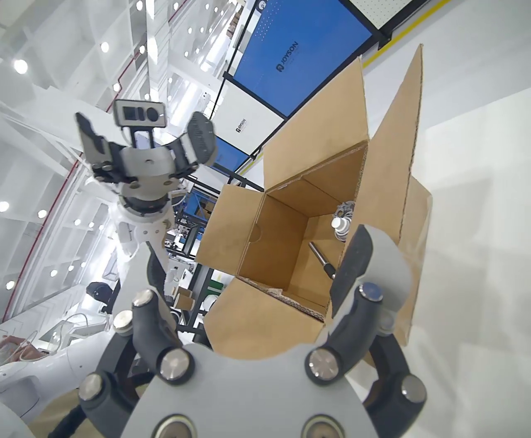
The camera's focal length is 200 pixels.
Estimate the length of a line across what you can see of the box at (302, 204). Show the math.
True size ≈ 45.1 cm
Opposite edges: (214, 210), (430, 197)
Size in the image = √((430 − 214)² + (210 − 197)²) = 216 px
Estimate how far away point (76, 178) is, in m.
4.471
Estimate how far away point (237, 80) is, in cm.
263.0
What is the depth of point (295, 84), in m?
2.446
